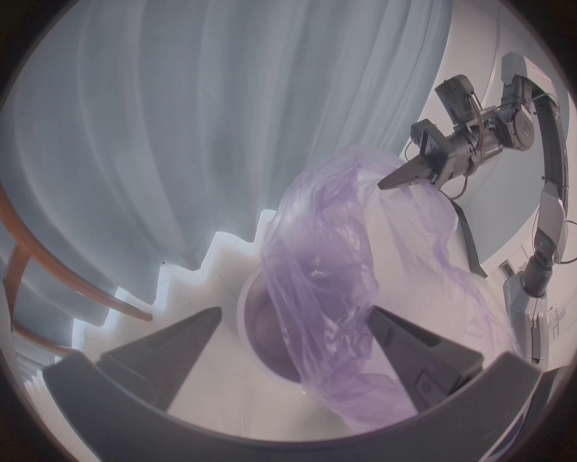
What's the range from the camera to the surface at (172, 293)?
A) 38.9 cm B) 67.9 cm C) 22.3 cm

A

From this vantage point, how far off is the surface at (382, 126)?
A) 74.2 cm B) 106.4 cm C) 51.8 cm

A

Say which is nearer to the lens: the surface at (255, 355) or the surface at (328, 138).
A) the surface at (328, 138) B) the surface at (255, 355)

B

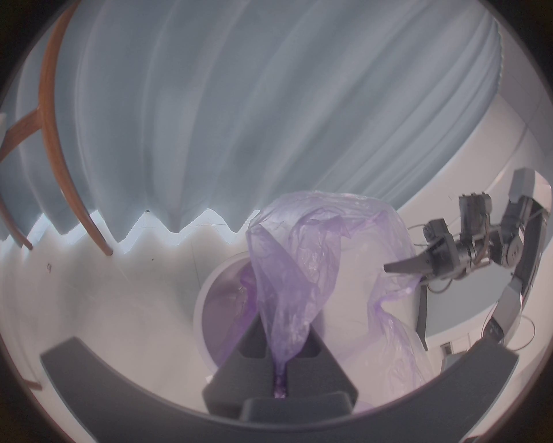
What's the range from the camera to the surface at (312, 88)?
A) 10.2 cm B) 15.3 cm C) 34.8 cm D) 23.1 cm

D

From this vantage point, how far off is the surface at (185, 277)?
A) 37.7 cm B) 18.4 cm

A

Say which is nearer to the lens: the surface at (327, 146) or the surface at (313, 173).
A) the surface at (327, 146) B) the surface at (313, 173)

A

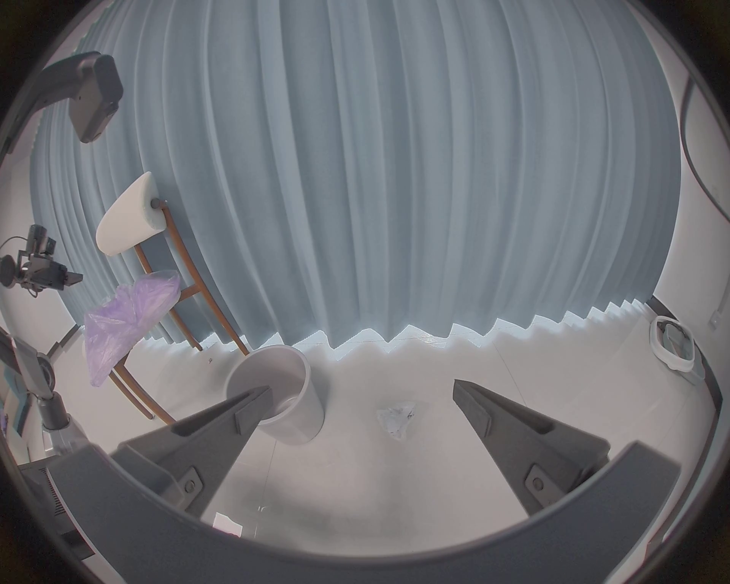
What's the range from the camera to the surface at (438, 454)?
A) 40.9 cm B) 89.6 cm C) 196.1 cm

A

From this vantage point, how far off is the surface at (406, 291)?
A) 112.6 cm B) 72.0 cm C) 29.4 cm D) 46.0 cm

B

